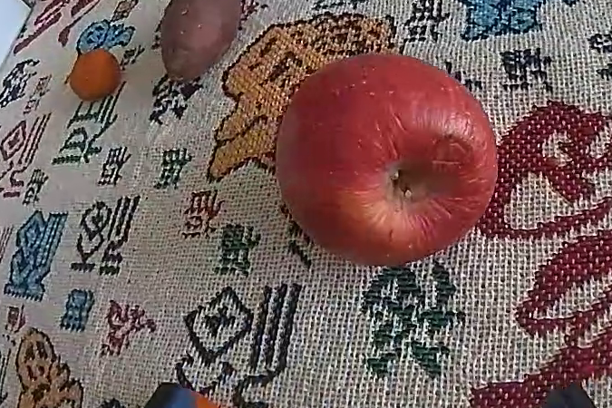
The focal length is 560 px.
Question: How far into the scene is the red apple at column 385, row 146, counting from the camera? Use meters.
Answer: 0.154

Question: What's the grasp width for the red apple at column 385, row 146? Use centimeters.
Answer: 6.6

